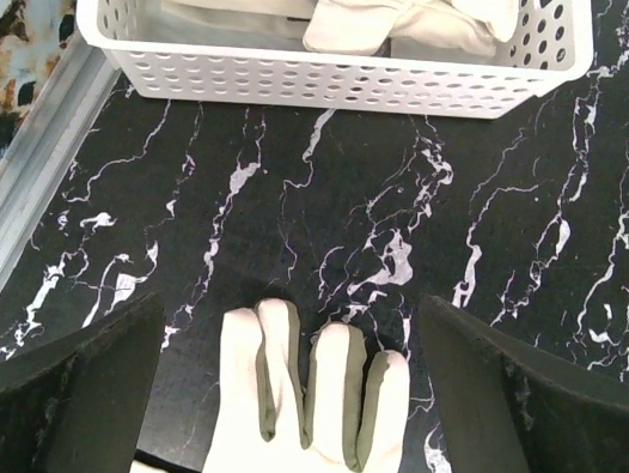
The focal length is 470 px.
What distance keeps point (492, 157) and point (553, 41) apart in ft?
0.283

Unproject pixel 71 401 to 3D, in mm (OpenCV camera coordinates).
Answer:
(-47, 32, 86)

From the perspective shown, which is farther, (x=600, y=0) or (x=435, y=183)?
(x=600, y=0)

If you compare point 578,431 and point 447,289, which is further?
point 447,289

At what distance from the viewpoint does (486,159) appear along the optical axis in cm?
35.9

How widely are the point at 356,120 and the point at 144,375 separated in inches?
10.46

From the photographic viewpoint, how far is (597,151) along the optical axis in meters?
0.372

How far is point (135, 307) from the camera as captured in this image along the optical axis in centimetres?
12.6

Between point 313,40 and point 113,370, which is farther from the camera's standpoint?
point 313,40

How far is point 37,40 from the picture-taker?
1.098 ft

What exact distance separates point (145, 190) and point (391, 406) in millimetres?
221

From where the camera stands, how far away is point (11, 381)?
0.076 meters

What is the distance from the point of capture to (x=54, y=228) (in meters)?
0.310

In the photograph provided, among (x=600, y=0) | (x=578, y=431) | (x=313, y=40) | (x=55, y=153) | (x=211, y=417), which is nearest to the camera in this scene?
(x=578, y=431)

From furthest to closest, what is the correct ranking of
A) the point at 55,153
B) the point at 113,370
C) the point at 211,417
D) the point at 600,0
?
the point at 600,0
the point at 55,153
the point at 211,417
the point at 113,370

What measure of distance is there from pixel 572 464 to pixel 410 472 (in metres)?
0.280

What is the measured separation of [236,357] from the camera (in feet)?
0.901

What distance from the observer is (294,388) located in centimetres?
30.1

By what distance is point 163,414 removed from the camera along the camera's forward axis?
0.302m

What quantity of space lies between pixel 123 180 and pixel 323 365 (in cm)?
18.6

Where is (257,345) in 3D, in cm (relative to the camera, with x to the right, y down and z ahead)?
(-3.5, 6.7, 28.6)

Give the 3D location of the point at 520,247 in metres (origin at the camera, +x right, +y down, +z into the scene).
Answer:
(0.152, 0.008, 0.352)

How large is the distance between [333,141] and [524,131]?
14.9cm
